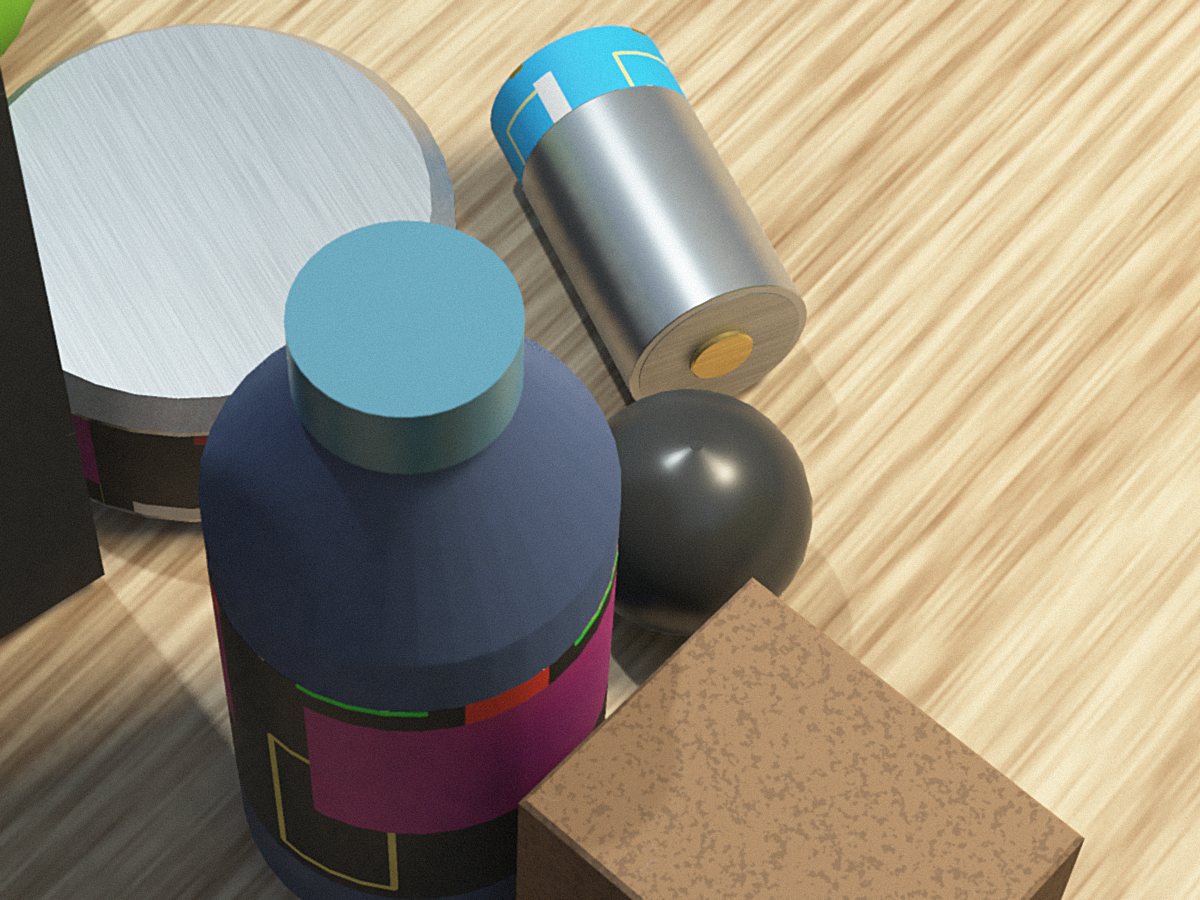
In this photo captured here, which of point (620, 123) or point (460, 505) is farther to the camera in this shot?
point (620, 123)

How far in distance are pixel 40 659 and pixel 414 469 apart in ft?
0.444

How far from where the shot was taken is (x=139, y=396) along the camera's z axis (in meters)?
0.480

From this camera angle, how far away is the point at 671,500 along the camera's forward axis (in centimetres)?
46.9

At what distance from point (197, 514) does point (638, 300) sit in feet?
0.266

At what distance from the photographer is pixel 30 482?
1.524 ft

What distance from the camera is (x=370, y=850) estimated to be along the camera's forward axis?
1.455 ft

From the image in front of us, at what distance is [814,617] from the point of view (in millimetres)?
502

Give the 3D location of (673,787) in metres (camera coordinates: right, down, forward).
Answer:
(0.010, 0.047, 0.418)

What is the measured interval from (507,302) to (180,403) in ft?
0.376

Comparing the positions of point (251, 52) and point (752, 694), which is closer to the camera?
point (752, 694)

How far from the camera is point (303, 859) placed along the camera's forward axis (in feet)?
1.499

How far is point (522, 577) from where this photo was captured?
395 millimetres

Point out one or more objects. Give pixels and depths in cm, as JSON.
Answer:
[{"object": "can", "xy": [197, 224], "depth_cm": 49.8}, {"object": "bottle", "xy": [407, 570], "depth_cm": 38.9}]

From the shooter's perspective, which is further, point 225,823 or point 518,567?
point 225,823

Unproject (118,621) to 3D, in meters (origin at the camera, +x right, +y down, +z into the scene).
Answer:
(-0.079, 0.028, 0.498)

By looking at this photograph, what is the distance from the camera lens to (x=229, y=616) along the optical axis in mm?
411

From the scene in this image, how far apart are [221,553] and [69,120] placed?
133mm
